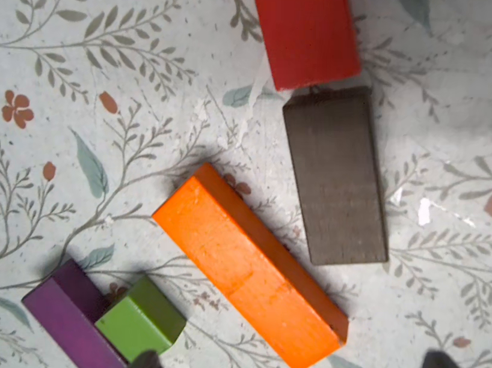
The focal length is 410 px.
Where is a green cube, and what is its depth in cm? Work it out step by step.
Position in the image: (144, 323)
Opposite edges: (116, 348), (168, 300)
Size in the image = sqrt((168 - 116)**2 + (348 - 300)**2) = 71 px
Physical size ~ 3.2 cm
Distance from the camera = focal length * physical size / size in the image = 410 * 3.2 / 71 = 18.5 cm
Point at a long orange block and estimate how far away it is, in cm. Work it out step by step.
Position in the image: (208, 221)
Opposite edges: (179, 188), (329, 354)
Size in the image = sqrt((329 - 179)**2 + (354 - 188)**2) = 224 px
Physical size ~ 8.9 cm
Distance from the camera = focal length * physical size / size in the image = 410 * 8.9 / 224 = 16.3 cm
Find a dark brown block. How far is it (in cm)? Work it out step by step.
Position in the image: (328, 118)
Opposite edges: (325, 91), (344, 263)
Size in the image = sqrt((344 - 325)**2 + (263 - 91)**2) = 173 px
Physical size ~ 6.1 cm
Distance from the camera = focal length * physical size / size in the image = 410 * 6.1 / 173 = 14.5 cm
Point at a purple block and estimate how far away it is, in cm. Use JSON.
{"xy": [64, 304], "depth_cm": 19.3}
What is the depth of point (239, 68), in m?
0.154
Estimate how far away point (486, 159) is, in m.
0.144
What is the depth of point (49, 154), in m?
0.186
